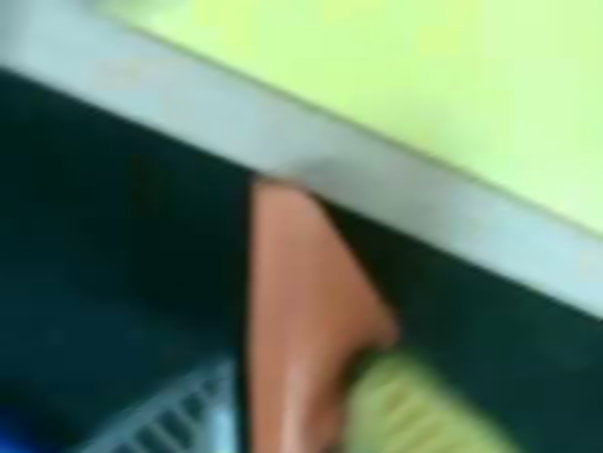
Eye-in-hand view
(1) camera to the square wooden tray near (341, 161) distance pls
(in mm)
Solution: 114mm.
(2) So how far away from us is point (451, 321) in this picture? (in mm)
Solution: 126mm.
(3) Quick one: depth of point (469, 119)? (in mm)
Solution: 111mm.
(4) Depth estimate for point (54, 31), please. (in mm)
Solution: 105mm.
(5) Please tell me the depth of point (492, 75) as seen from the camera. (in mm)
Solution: 109mm.
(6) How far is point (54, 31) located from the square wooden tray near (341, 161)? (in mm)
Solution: 37mm.
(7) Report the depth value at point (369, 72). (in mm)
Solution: 109mm.
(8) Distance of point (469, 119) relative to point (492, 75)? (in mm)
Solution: 6mm.
